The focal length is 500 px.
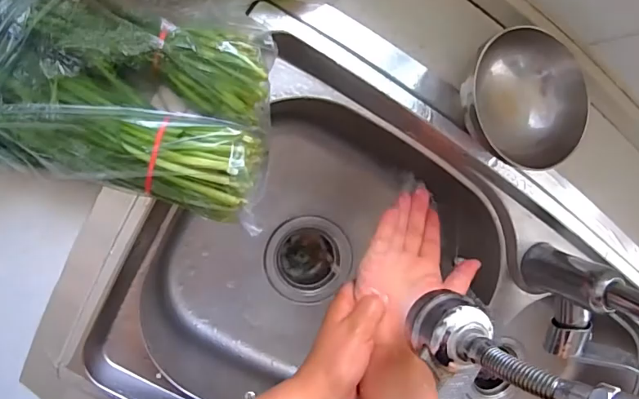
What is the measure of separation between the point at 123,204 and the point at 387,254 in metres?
0.232

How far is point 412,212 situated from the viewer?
0.471 metres

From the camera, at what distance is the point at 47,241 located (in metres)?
0.388

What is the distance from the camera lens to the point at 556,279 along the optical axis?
45.0 centimetres

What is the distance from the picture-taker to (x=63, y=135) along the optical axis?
32.2 centimetres

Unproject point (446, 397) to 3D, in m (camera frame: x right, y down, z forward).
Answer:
(0.138, 0.214, 0.502)

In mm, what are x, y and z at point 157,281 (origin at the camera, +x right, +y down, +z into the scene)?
(-183, 91, 542)

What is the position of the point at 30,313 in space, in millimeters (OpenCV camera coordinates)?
(-260, 99, 389)

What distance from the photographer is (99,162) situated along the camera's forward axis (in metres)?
0.334

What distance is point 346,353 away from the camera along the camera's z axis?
365mm

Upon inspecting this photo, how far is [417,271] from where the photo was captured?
43.4cm

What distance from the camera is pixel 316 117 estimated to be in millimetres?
574

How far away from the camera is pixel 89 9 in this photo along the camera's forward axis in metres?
0.321
